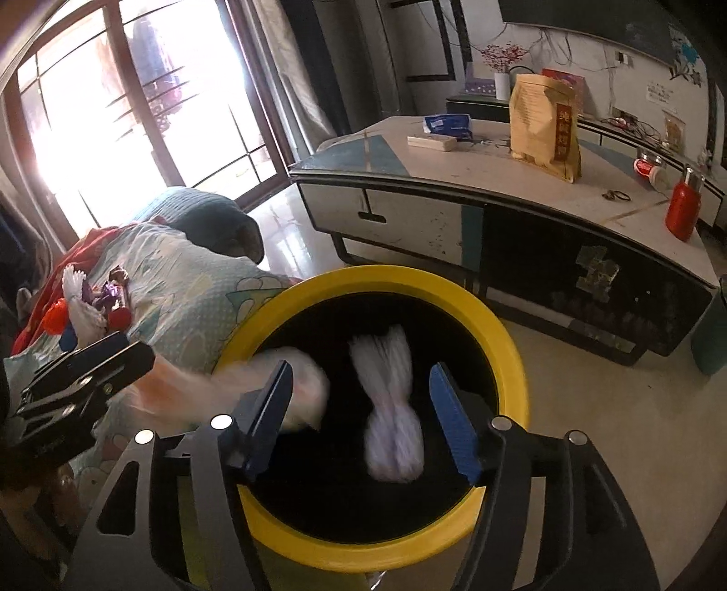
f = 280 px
> Of the spot at pixel 580,425 and the spot at pixel 504,86, which is a longer way from the camera?
The spot at pixel 504,86.
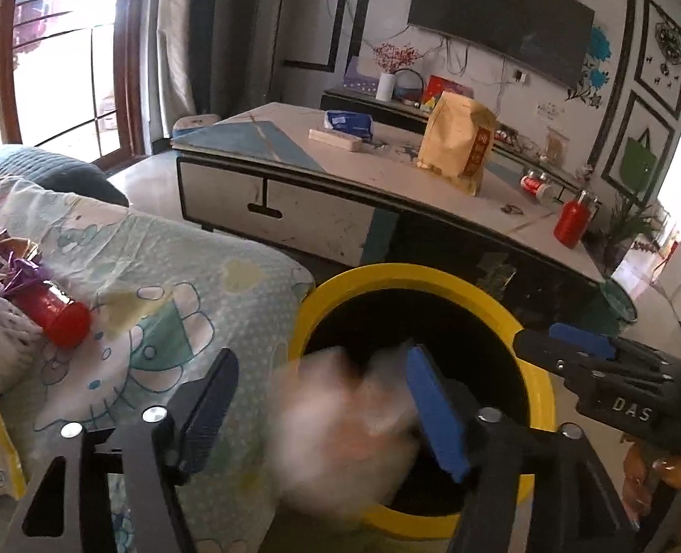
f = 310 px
> Of the spot at pixel 109,362 and the spot at pixel 457,121, which is a longer way from the camera?
The spot at pixel 457,121.
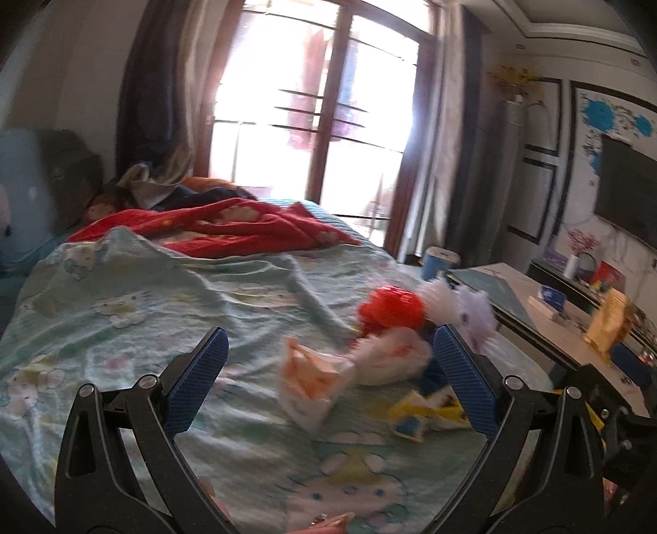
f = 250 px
> Of the spot at pixel 162,164 and the spot at pixel 429,84, which is a longer way from the camera?
The spot at pixel 429,84.
